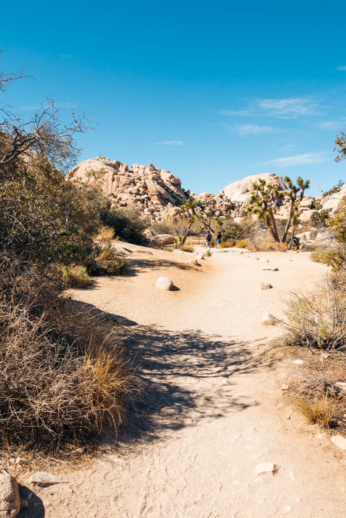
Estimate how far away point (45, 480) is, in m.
3.180
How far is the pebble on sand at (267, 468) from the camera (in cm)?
359.4
